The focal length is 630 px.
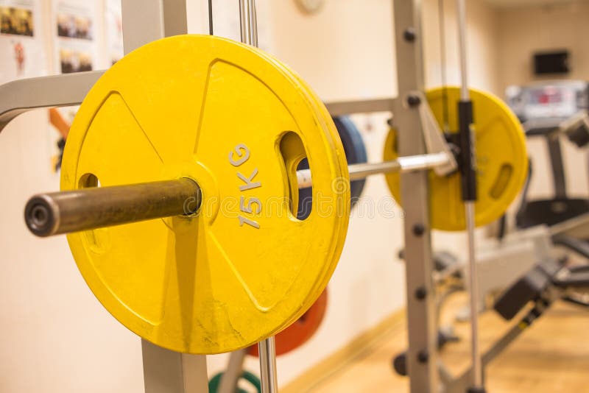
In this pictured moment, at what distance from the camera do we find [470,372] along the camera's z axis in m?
2.35

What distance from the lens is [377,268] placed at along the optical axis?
389 cm

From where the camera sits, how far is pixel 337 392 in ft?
10.0

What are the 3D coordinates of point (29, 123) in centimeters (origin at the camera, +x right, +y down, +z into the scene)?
(-71, -20, 169)

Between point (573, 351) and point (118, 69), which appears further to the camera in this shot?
point (573, 351)

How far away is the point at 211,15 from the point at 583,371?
292 centimetres

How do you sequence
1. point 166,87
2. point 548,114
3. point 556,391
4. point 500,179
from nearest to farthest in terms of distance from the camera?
1. point 166,87
2. point 500,179
3. point 556,391
4. point 548,114

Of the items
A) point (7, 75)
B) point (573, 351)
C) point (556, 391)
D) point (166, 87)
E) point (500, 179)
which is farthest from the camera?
point (573, 351)

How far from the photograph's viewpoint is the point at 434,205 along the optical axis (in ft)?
6.56

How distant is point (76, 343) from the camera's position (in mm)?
1796

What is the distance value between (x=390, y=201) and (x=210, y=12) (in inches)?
59.4

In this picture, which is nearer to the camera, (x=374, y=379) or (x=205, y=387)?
(x=205, y=387)

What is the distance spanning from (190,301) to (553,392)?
8.52ft

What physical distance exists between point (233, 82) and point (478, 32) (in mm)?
5988

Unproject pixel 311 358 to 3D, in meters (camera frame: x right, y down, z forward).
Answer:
(0.08, 0.80, 3.10)

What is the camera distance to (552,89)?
6633 millimetres

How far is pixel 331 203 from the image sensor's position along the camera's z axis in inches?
29.3

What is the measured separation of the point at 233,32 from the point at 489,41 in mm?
5177

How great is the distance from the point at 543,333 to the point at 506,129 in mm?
2380

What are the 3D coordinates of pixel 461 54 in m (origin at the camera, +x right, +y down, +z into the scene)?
(0.44, -0.37, 1.66)

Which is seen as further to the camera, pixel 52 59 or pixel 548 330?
pixel 548 330

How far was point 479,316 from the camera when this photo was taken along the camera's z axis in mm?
4266

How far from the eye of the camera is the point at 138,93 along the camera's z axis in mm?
838
